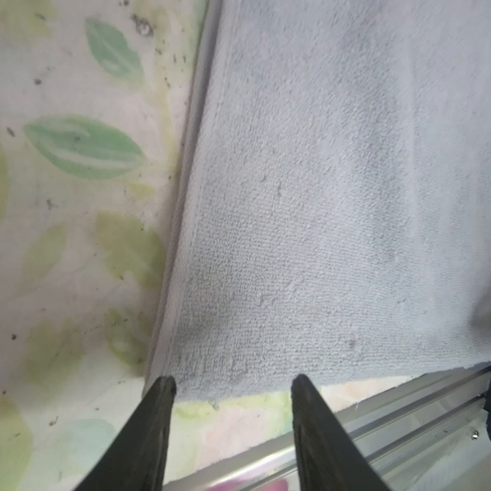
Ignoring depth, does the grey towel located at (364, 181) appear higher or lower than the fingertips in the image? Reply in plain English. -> The grey towel located at (364, 181) is higher in the image.
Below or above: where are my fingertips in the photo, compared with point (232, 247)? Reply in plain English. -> The fingertips appear below point (232, 247) in the photo.
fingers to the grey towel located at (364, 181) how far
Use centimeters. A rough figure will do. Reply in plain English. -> The gap from the gripper tips to the grey towel located at (364, 181) is around 12 centimeters.
